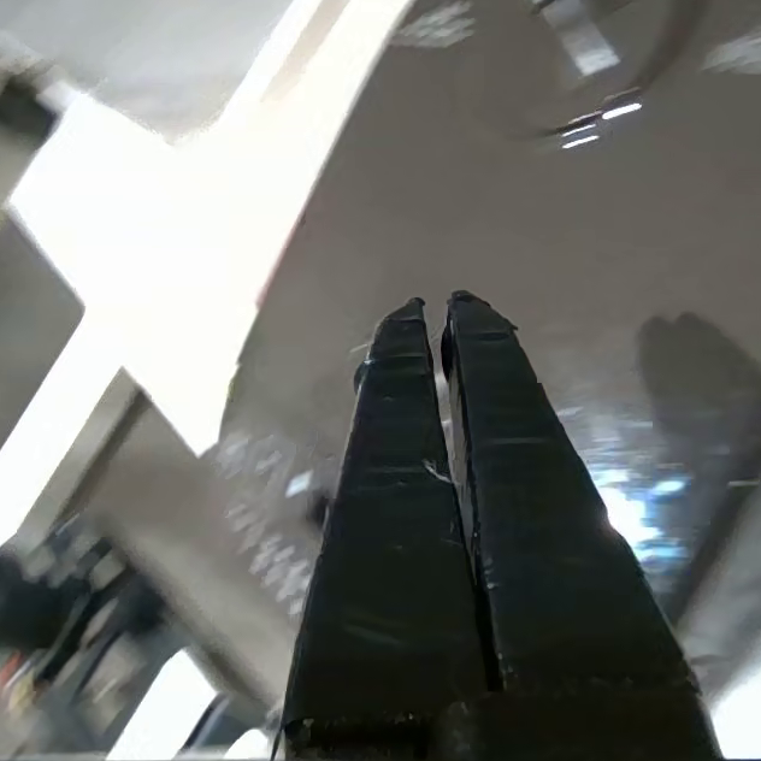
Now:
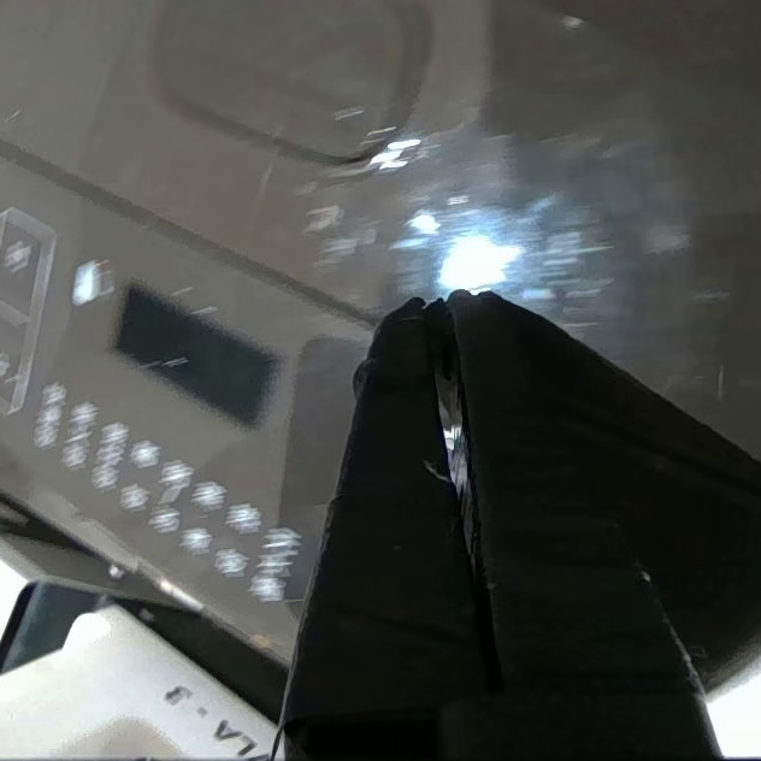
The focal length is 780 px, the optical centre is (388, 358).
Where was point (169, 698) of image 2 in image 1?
out of view
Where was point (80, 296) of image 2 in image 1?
[291, 492]
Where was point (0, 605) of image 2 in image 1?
[193, 712]
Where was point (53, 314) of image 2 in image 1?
[282, 492]
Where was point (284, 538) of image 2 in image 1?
hidden
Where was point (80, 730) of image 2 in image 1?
out of view
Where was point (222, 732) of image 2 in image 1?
out of view
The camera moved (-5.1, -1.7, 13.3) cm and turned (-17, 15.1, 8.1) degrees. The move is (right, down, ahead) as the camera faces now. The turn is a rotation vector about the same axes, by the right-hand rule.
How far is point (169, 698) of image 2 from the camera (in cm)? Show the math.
Match in image 1: out of view, so can't triangulate
Estimated depth ≈ 35.6 cm
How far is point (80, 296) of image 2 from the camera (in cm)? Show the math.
Match in image 1: (291, 492)
Lens distortion: small
Without the rotation = (291, 492) rotated by (17, -15.1, -8.1) degrees = (76, 288)
Disparity in y = 288 - 296 = -8 px, too small to triangulate
Estimated depth ≈ 18.2 cm
